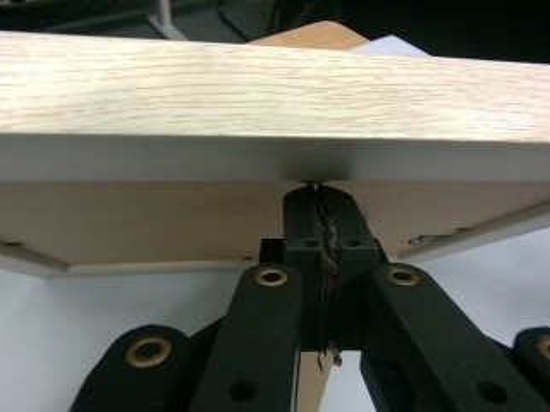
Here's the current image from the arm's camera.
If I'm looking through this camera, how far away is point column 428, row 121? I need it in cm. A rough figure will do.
Point column 428, row 121 sits about 9 cm away.
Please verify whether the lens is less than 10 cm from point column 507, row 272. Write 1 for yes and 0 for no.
0
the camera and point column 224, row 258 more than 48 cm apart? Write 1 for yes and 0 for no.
0
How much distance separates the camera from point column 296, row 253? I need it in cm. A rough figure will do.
I'd estimate 8 cm.
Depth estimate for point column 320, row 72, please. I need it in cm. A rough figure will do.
The depth is 8 cm.
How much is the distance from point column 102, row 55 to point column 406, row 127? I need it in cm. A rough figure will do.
Close to 7 cm.
